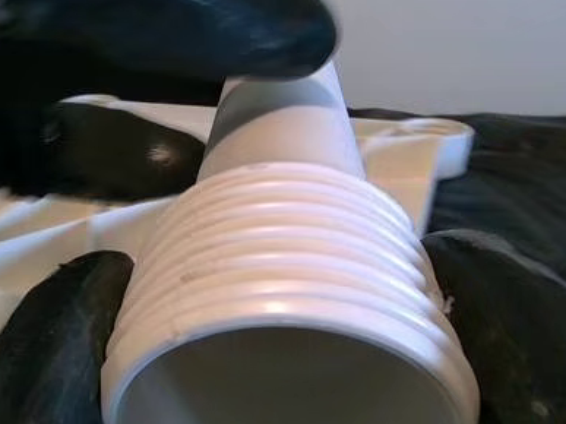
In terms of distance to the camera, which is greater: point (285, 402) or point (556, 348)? point (285, 402)
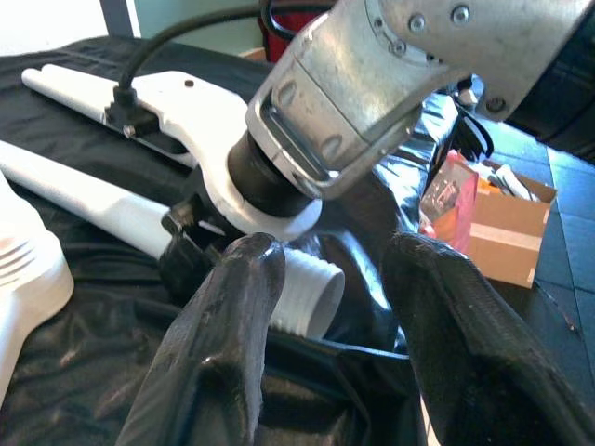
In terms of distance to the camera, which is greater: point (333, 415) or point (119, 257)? point (119, 257)
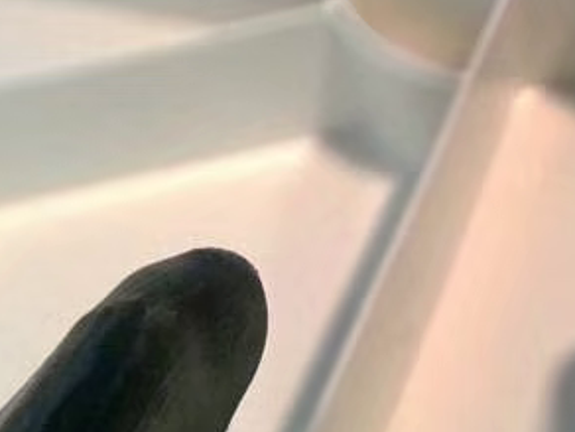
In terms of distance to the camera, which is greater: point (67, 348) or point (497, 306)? point (497, 306)
